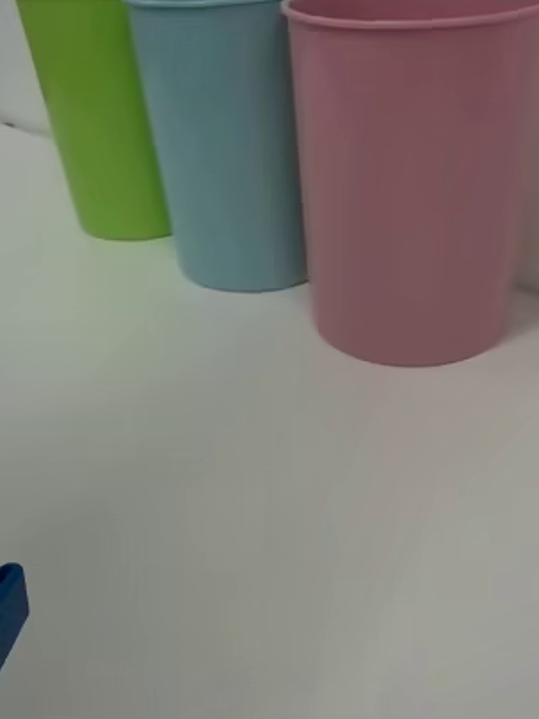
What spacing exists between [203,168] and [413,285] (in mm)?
183

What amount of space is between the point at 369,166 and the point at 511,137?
0.267 feet

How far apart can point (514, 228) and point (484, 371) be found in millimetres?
95

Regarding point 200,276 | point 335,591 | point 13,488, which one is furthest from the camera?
point 200,276

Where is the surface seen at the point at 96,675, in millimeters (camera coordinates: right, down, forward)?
(-79, 144, 314)

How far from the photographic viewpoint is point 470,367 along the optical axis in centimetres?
47.5

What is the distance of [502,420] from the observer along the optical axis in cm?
42.9

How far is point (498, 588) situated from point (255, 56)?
0.358 metres

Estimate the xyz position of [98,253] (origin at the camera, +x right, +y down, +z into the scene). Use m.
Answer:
(-0.159, -0.098, 0.657)

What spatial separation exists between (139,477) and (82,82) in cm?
35.4

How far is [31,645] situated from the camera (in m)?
0.330

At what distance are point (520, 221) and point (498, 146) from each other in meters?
0.071

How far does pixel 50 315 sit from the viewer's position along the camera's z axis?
574 millimetres

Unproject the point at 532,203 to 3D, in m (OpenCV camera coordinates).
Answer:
(0.194, -0.115, 0.514)

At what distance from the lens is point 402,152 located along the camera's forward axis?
0.393m

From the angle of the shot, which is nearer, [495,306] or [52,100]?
[495,306]

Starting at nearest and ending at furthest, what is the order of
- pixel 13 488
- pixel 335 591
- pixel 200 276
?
pixel 335 591, pixel 13 488, pixel 200 276

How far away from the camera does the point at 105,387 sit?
0.491m

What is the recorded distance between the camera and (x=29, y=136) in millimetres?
962

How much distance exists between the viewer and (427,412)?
44.3cm

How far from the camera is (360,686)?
299 millimetres

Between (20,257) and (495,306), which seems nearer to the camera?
(495,306)

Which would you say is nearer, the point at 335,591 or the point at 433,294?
the point at 335,591
